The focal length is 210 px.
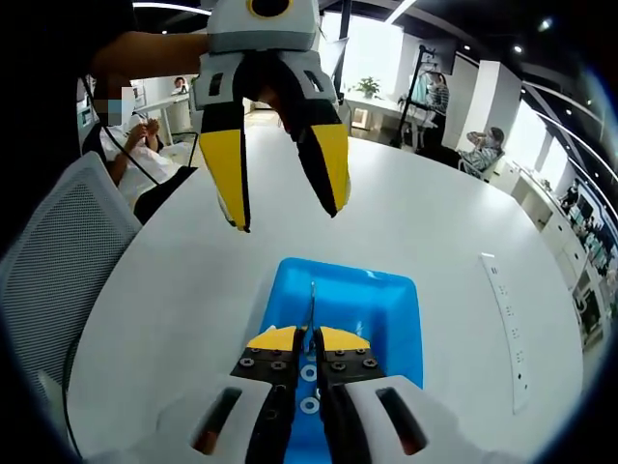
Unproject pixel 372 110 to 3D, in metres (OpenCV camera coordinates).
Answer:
(0.622, -1.261, 1.705)

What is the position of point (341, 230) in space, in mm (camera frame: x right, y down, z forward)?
(43, -8, 279)

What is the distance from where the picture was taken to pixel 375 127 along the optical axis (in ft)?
8.296

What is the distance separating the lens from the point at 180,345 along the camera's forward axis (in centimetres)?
14.4

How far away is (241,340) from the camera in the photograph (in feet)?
0.530

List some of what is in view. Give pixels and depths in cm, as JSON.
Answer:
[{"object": "tweezers", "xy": [311, 304], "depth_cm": 18.4}]

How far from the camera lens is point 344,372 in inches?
2.55

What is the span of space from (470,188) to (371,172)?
0.376 metres

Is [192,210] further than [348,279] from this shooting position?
Yes

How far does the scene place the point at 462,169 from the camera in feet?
4.911

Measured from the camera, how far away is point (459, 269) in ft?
0.817

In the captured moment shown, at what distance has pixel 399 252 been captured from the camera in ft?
0.856

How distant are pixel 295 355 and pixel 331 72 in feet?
2.550

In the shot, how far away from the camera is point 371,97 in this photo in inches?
89.71

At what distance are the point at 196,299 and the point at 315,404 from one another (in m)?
0.153

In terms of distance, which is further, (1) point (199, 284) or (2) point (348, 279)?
(1) point (199, 284)

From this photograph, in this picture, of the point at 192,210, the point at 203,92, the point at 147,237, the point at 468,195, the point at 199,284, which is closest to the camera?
the point at 203,92

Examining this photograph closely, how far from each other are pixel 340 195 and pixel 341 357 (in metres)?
0.074
